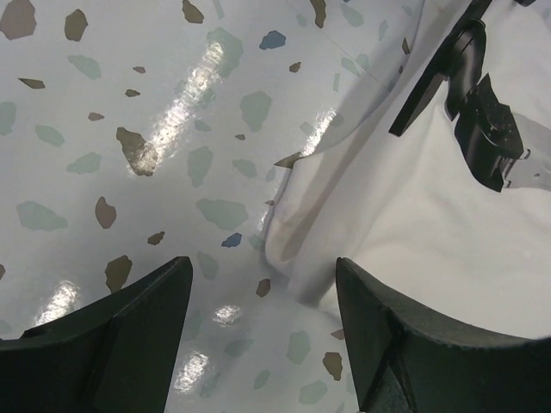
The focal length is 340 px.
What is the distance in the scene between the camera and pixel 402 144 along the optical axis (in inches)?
6.42

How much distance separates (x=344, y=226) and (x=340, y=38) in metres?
0.112

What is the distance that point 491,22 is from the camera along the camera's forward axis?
0.200m

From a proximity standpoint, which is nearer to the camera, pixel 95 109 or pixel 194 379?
pixel 95 109

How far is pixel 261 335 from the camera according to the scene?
0.185 metres

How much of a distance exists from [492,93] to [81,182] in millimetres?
228

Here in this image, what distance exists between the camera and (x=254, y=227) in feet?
0.591

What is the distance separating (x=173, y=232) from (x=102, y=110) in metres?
0.065

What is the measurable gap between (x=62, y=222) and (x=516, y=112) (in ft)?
0.841

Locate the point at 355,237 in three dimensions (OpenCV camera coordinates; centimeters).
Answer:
(3.5, 1.3, 15.8)

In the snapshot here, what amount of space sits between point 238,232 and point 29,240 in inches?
3.65

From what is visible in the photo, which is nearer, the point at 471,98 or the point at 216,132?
the point at 216,132

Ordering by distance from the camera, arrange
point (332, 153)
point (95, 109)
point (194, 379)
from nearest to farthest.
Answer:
point (95, 109), point (194, 379), point (332, 153)

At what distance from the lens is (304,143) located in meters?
0.188

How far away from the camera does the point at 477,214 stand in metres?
0.189

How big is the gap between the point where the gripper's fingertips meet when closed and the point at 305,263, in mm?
22

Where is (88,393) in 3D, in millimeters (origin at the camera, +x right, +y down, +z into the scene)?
(-39, 38, 68)

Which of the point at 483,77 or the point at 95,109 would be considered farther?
the point at 483,77

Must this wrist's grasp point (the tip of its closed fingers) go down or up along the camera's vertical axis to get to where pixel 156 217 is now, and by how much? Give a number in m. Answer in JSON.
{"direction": "up", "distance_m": 0.021}

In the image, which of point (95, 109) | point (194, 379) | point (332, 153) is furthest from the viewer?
point (332, 153)

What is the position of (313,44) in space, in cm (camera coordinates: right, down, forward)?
(1.8, -9.2, 18.7)

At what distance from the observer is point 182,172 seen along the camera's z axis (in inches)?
6.52

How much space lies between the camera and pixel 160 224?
16.3cm

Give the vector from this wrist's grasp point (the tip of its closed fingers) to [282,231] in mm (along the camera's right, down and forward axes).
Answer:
(9, -12, 38)

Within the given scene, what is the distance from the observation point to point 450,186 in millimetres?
181

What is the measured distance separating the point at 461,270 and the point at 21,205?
22.9 centimetres

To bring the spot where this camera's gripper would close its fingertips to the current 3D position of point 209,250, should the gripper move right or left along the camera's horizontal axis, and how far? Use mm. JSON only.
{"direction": "left", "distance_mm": 28}
